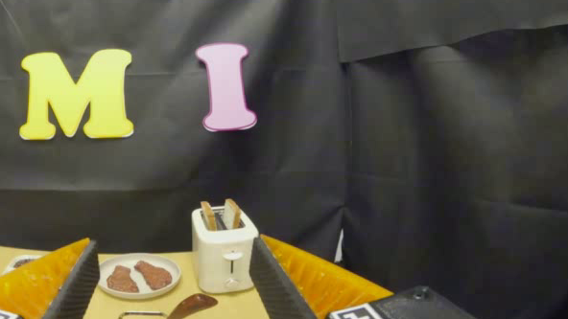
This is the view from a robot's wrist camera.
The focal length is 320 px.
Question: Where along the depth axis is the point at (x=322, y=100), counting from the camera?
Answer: Maybe 104.8 cm.

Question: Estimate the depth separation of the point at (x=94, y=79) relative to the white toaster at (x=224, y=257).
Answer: The point at (x=94, y=79) is 17.0 cm farther back.

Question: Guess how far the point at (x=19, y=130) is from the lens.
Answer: Its depth is about 64.3 cm.

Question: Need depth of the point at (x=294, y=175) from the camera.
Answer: Close to 104.2 cm.

